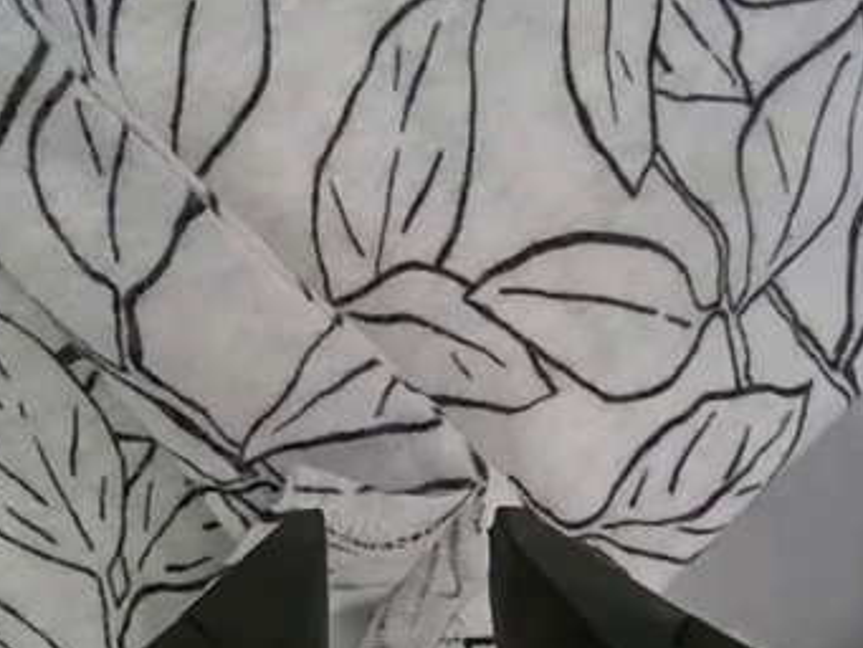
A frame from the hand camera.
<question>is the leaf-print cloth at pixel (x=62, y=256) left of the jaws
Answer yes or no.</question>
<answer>yes</answer>
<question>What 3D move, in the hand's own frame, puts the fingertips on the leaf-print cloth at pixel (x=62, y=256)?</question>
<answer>50 mm left; 34 mm up; 25 mm forward</answer>
